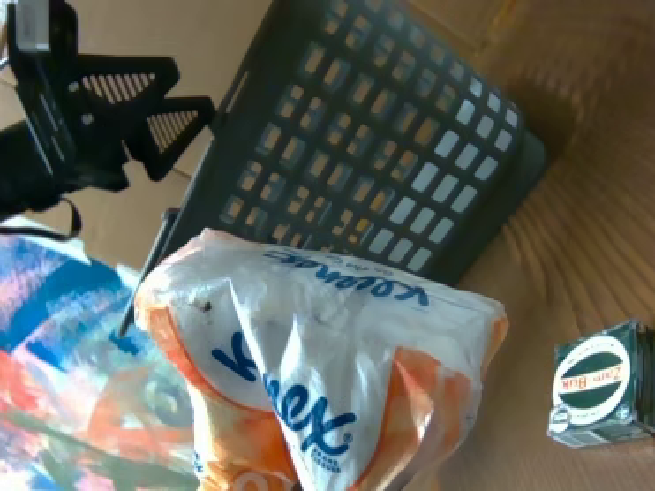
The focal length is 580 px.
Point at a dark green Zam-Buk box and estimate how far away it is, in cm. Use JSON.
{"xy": [606, 408], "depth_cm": 31.3}
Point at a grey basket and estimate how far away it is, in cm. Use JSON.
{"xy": [375, 161], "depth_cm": 50.0}
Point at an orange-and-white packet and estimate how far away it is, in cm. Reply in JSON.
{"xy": [329, 350], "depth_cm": 7.8}
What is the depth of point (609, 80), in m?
0.495
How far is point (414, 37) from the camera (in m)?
0.463
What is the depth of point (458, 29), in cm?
82.5
